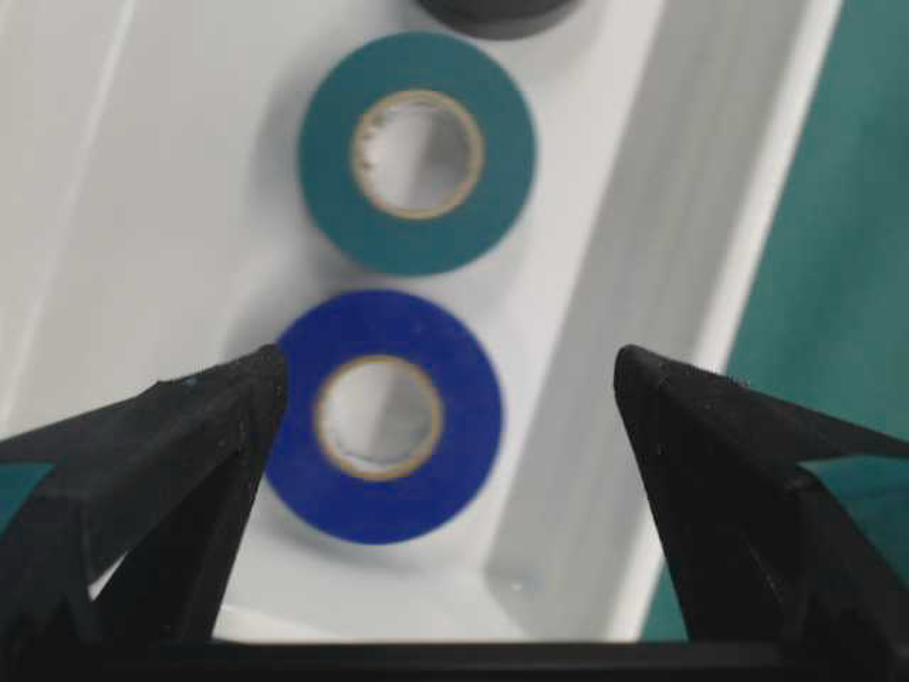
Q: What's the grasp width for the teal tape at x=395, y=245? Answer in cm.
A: About 6.7 cm, judging by the image.
